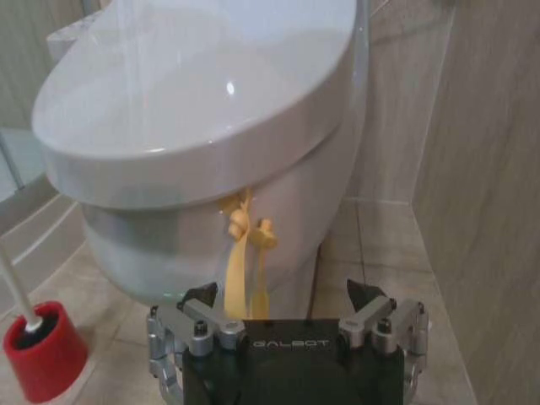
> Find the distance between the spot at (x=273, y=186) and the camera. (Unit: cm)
22.9
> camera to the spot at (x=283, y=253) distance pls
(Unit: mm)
259
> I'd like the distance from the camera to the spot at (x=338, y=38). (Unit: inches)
11.5
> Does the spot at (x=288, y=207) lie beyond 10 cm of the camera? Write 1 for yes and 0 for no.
1
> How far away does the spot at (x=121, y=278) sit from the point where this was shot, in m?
0.228
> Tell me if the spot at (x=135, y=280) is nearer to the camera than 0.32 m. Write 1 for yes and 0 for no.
1
